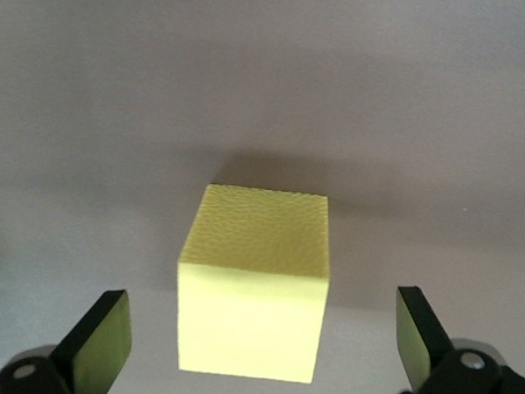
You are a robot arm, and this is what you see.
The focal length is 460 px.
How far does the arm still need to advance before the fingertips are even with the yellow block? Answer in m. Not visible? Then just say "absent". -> 0.012 m.
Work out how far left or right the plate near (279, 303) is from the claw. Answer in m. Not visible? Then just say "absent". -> absent
